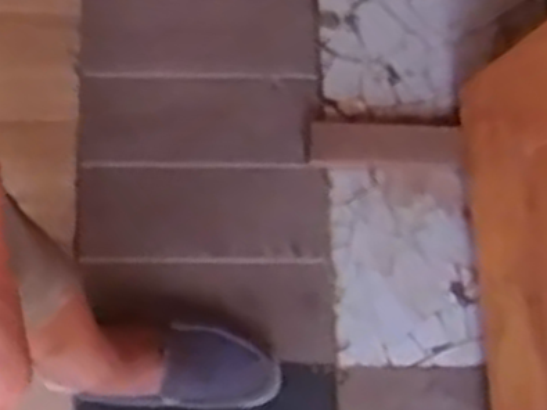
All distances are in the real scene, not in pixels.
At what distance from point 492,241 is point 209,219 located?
0.34 m

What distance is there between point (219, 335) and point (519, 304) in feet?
1.11

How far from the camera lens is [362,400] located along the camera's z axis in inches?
50.88

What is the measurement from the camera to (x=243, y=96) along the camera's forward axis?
4.569ft

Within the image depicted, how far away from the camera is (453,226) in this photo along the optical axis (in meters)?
1.37

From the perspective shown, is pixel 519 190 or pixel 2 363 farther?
pixel 519 190

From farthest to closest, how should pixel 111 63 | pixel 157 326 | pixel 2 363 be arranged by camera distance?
pixel 111 63 > pixel 157 326 > pixel 2 363

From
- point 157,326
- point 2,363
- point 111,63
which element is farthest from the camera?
point 111,63

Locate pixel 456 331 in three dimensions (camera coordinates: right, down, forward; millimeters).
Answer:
(217, 151, 1340)

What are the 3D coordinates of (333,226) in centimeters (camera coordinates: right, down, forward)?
(7.2, 2.6, 135.5)

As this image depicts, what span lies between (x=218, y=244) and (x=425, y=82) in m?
0.35

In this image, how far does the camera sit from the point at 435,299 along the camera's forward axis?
133.6 cm

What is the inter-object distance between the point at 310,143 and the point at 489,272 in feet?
0.88

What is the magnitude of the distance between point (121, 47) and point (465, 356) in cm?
58.1

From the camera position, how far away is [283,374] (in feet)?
4.20

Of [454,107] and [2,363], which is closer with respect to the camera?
[2,363]

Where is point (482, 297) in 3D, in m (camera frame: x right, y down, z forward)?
(0.248, 0.109, 1.335)

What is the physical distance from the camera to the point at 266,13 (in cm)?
143.3

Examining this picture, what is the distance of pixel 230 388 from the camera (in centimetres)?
122.6

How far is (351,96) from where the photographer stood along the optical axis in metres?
1.42

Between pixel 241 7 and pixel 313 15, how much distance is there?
97 millimetres

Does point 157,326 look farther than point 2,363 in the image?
Yes

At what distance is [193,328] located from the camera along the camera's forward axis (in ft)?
4.14
